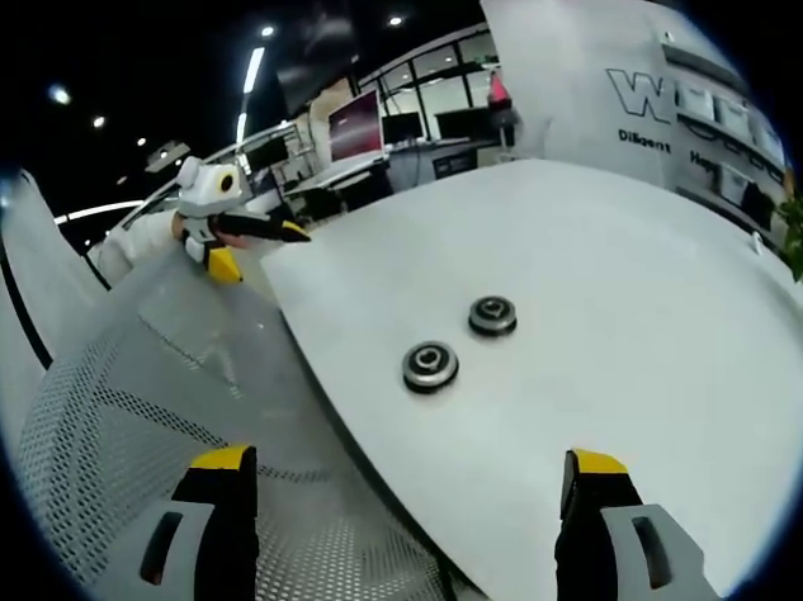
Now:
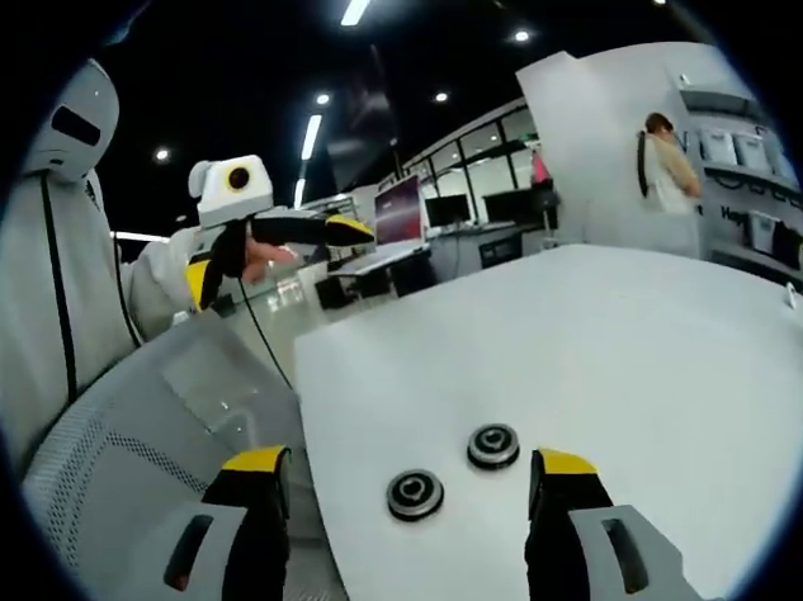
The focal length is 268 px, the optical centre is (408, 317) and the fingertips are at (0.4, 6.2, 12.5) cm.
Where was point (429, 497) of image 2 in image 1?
[446, 365]
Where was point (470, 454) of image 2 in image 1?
[471, 323]
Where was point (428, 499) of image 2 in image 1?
[445, 367]
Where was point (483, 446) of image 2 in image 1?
[485, 314]
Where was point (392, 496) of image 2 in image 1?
[409, 368]
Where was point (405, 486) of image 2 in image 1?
[420, 357]
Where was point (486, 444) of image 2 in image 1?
[487, 312]
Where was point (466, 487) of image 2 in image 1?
[472, 355]
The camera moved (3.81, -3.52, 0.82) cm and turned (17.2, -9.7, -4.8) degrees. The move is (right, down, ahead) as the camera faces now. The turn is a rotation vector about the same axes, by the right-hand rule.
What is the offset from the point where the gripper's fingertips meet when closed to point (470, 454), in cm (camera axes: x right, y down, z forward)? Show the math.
Match in image 1: (471, 323)
Lens distortion: too large to triangulate
Depth by eye ≈ 19.8 cm
Right of the camera ≈ 5.1 cm
Down from the camera ≈ 11.4 cm
Offset = (right, down, depth) − fingertips = (5.1, 11.4, 19.8) − (0.4, 6.2, 12.5) = (4.7, 5.2, 7.3) cm
Between the fingers? no
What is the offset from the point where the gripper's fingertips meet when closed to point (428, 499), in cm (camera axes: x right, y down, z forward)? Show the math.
Match in image 1: (445, 367)
Lens distortion: significant, but it mostly cancels in the depth
Corrected for the turn = (445, 367) rotated by (-17.2, 9.7, 4.8) degrees = (492, 468)
Shift in x = 492 − 428 = 64 px
Pixels from centre = 492 − 408 = 84 px
Depth = (focal length × move right − pixels from centre × move ahead) ÷ shift = (268 × 3.81 − 84 × 0.82) ÷ 64 = (1021.08 − 68.88) ÷ 64 = 952.2 ÷ 64 = 14.9 cm
Right of the camera ≈ 1.3 cm
Down from the camera ≈ 12.1 cm
Offset = (right, down, depth) − fingertips = (1.3, 12.1, 14.9) − (0.4, 6.2, 12.5) = (0.9, 5.9, 2.4) cm
Between the fingers? no
